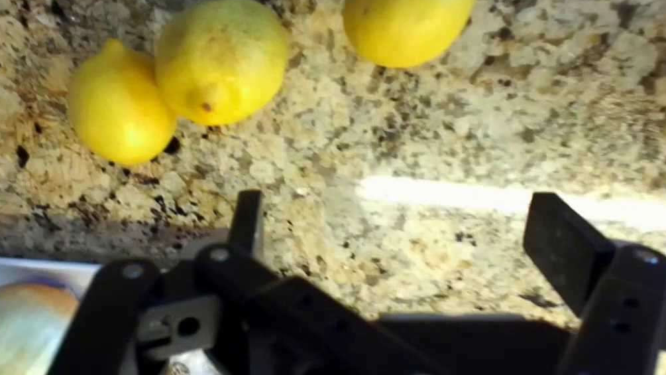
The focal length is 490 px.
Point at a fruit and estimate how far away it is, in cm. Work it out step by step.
Location: (121, 117)
Edge pixels: (96, 54), (140, 162)
Apparent span = √((140 − 96)² + (162 − 54)²) = 117 px
Actual span ≈ 6.1 cm
Depth = focal length × actual span ÷ apparent span = 490 × 6.1 ÷ 117 = 25.5 cm
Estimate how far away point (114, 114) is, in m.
0.250
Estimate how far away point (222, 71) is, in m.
0.222
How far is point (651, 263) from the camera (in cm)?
11.3
